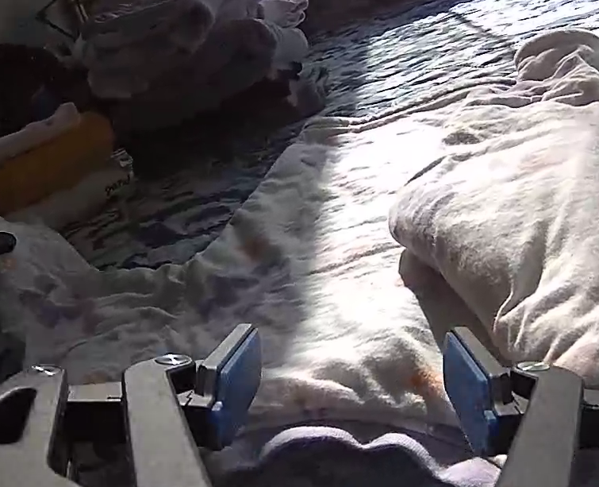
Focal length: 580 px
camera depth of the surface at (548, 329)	15.5 centimetres
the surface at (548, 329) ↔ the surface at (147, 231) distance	41.5 centimetres
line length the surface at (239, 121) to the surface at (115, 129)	15.9 centimetres
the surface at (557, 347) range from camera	14.8 centimetres
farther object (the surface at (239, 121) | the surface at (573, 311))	the surface at (239, 121)
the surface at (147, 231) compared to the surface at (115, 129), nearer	the surface at (147, 231)
